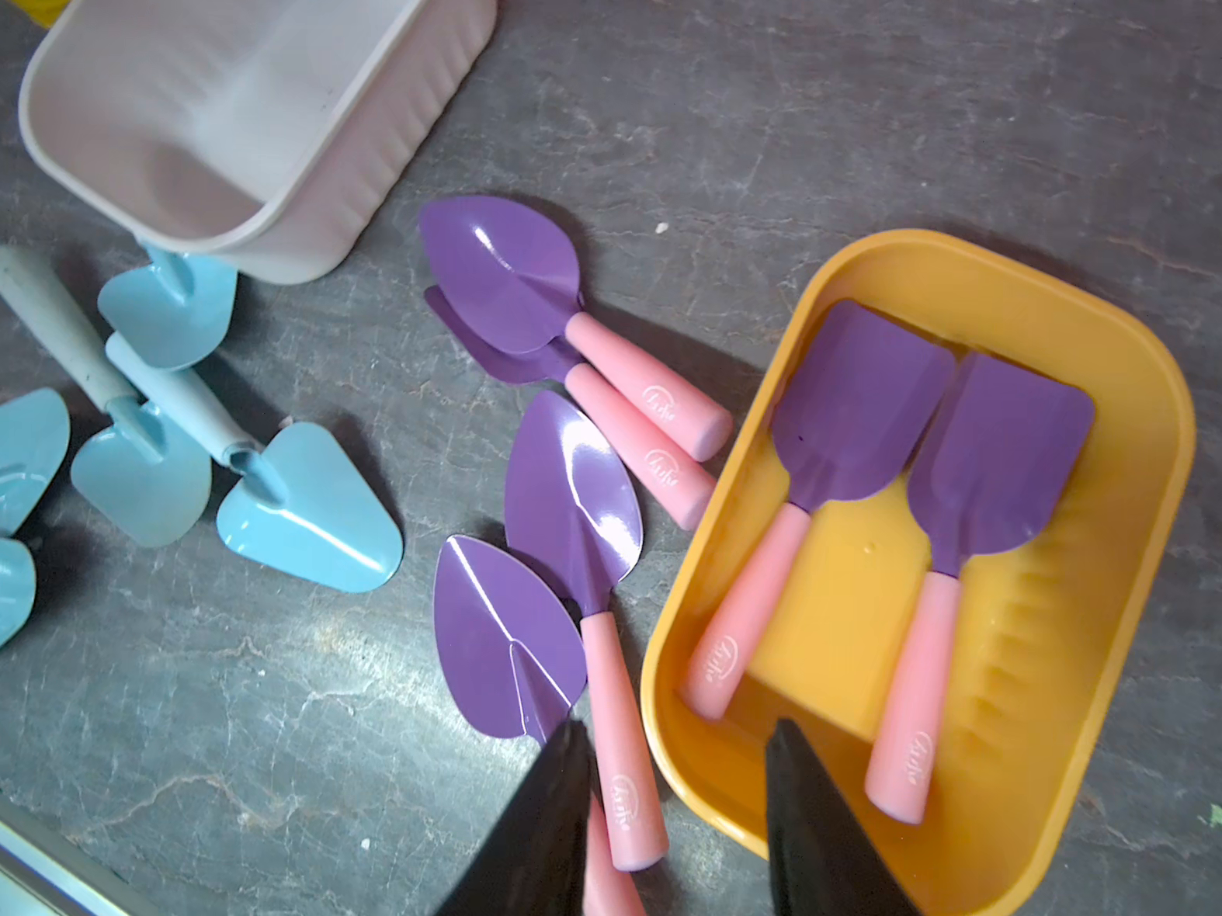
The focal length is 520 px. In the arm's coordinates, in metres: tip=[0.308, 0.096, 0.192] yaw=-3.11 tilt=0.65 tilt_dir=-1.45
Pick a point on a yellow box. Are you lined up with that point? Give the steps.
Yellow box: pixel (1055, 599)
Going straight down, the gripper lands at: (693, 637)
Gap right in the picture ≈ 0.163 m
Gap up in the picture ≈ 0.017 m
Picture right, in the arm's axes = (cos(yaw), sin(yaw)) = (cos(-3.11), sin(-3.11)) = (-1.000, -0.032)
Picture up, in the arm's axes = (-sin(yaw), cos(yaw)) = (0.032, -1.000)
Move = gap right · picture right + gap up · picture up = 0.163 · (-1.000, -0.032) + 0.017 · (0.032, -1.000) = (-0.162, -0.022) m
Goal = tip + move = (0.308, 0.096) + (-0.162, -0.022) = (0.146, 0.074) m
Distance to move = √((-0.162)² + (-0.022)²) = 0.163 m
Lined up (within 0.02 m)? 0.163 ≥ 0.02, so no
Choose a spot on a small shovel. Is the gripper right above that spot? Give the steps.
Small shovel: pixel (574, 525)
Going straight down, the gripper lands at: (693, 637)
Gap right in the picture ≈ -0.066 m
Gap up in the picture ≈ 0.048 m
Picture right, in the arm's axes = (cos(yaw), sin(yaw)) = (cos(-3.11), sin(-3.11)) = (-1.000, -0.032)
Picture up, in the arm's axes = (-sin(yaw), cos(yaw)) = (0.032, -1.000)
Move = gap right · picture right + gap up · picture up = -0.066 · (-1.000, -0.032) + 0.048 · (0.032, -1.000) = (0.068, -0.046) m
Goal = tip + move = (0.308, 0.096) + (0.068, -0.046) = (0.376, 0.050) m
Distance to move = √(0.068² + (-0.046)²) = 0.082 m
Lined up (within 0.02 m)? 0.082 ≥ 0.02, so no
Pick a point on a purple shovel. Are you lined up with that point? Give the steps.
Purple shovel: pixel (501, 257)
Going straight down, the gripper lands at: (693, 637)
Gap right in the picture ≈ -0.109 m
Gap up in the picture ≈ 0.188 m
Picture right, in the arm's axes = (cos(yaw), sin(yaw)) = (cos(-3.11), sin(-3.11)) = (-1.000, -0.032)
Picture up, in the arm's axes = (-sin(yaw), cos(yaw)) = (0.032, -1.000)
Move = gap right · picture right + gap up · picture up = -0.109 · (-1.000, -0.032) + 0.188 · (0.032, -1.000) = (0.115, -0.185) m
Goal = tip + move = (0.308, 0.096) + (0.115, -0.185) = (0.423, -0.089) m
Distance to move = √(0.115² + (-0.185)²) = 0.218 m
Lined up (within 0.02 m)? 0.218 ≥ 0.02, so no
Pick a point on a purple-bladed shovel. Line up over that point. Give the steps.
Purple-bladed shovel: pixel (1014, 421)
Going straight down, the gripper lands at: (693, 637)
Gap right in the picture ≈ 0.151 m
Gap up in the picture ≈ 0.093 m
Picture right, in the arm's axes = (cos(yaw), sin(yaw)) = (cos(-3.11), sin(-3.11)) = (-1.000, -0.032)
Picture up, in the arm's axes = (-sin(yaw), cos(yaw)) = (0.032, -1.000)
Move = gap right · picture right + gap up · picture up = 0.151 · (-1.000, -0.032) + 0.093 · (0.032, -1.000) = (-0.148, -0.098) m
Goal = tip + move = (0.308, 0.096) + (-0.148, -0.098) = (0.160, -0.002) m
Distance to move = √((-0.148)² + (-0.098)²) = 0.178 m
Lined up already (within 0.02 m)? 0.178 ≥ 0.02, so no
